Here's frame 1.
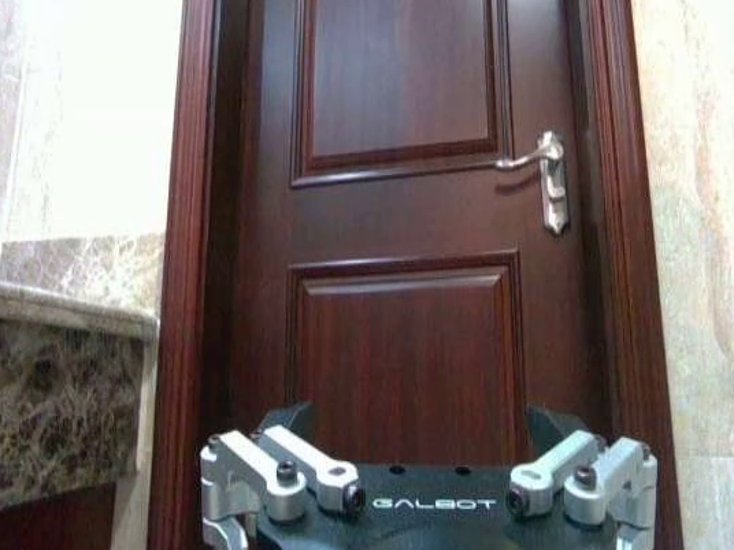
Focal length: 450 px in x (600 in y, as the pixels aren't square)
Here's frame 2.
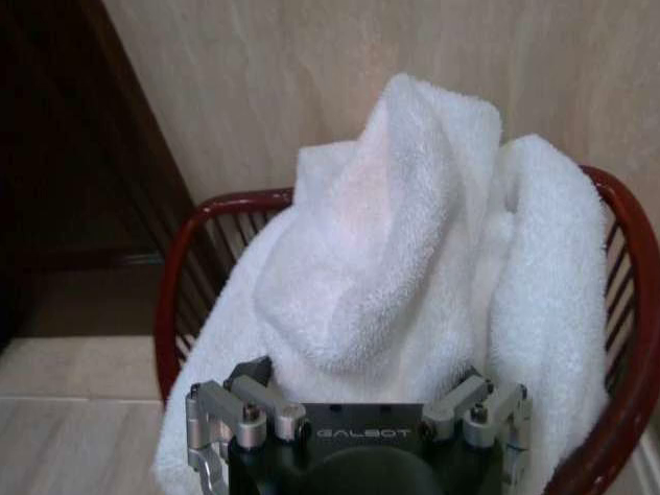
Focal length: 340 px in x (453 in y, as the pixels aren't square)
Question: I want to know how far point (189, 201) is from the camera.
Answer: 37.1cm

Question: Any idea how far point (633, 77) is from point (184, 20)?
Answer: 33.9cm

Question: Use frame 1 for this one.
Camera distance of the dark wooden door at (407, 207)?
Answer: 86.1cm

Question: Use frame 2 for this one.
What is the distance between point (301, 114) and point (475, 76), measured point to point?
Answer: 14.3cm

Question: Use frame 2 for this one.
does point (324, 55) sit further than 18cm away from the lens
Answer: yes

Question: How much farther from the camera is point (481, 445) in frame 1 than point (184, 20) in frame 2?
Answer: 50.4cm

